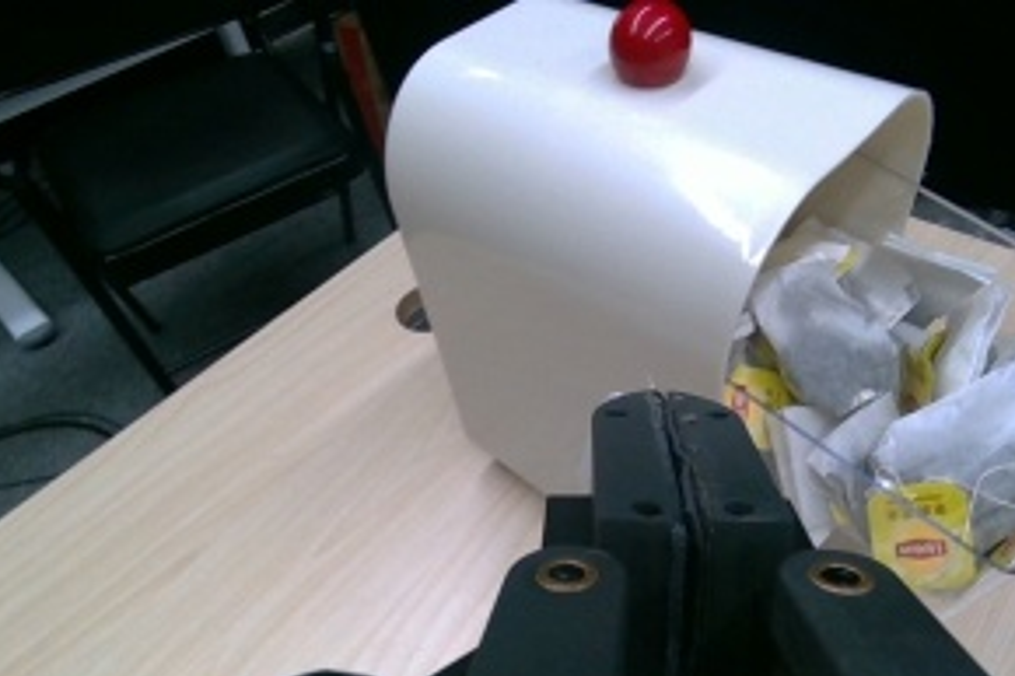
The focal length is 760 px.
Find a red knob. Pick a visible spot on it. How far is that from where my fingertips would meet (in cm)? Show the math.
Where the fingertips would meet: at (660, 471), depth ≈ 11.4 cm
Red knob: at (649, 71), depth ≈ 23.4 cm
Ahead = object depth - fingertip depth = 23.4 - 11.4 = 12.0 cm
Right of the fingertips ≈ 0.7 cm
Down from the fingertips ≈ -11.5 cm
Total distance = sqrt(ahead^2 + right^2 + down^2) = sqrt(12.0^2 + 0.7^2 + (-11.5)^2) = 16.6 cm
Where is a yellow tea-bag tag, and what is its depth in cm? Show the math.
Location: (922, 527)
Edges: (915, 483), (926, 587)
Span in pixels = sqrt((926 - 915)^2 + (587 - 483)^2) = 105 px
Physical span ≈ 3.2 cm
Depth = focal length * physical span / span in pixels = 760 * 3.2 / 105 = 23.2 cm
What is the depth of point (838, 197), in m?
0.30
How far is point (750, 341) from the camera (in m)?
0.27
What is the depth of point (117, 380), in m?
1.44
